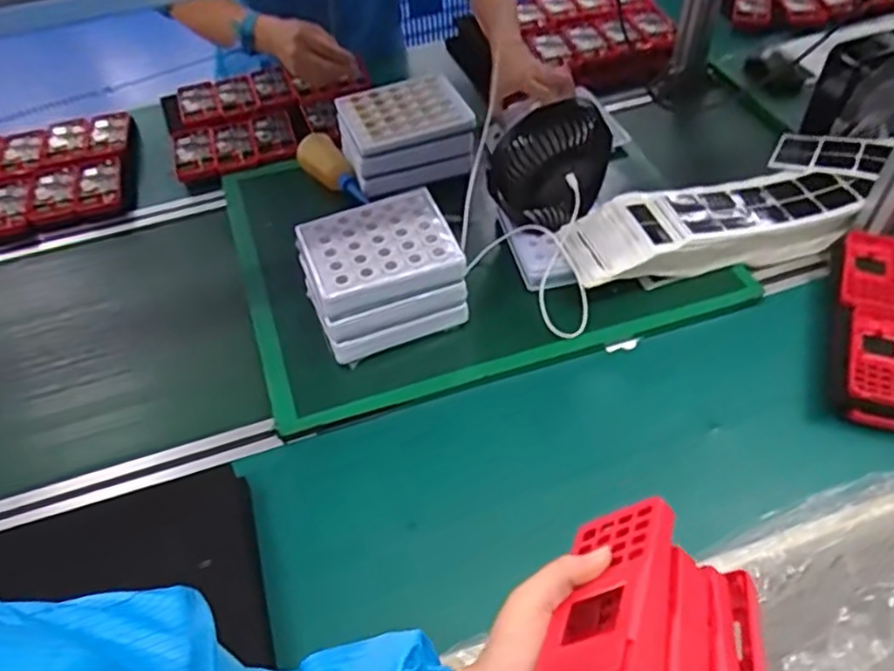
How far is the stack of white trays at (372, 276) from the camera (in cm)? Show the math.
Opposite edges: (309, 299), (459, 244)
Physical span: about 18.8 cm
Span in the image = sqrt((459 - 309)^2 + (299 - 244)^2) = 160 px
Focal length: about 680 px
Distance from the camera = focal length * physical span / span in the image = 680 * 18.8 / 160 = 79.9 cm
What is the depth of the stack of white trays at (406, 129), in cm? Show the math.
Opposite edges: (341, 150), (476, 116)
Physical span: about 19.8 cm
Span in the image = sqrt((476 - 341)^2 + (150 - 116)^2) = 139 px
Distance from the camera = focal length * physical span / span in the image = 680 * 19.8 / 139 = 96.9 cm
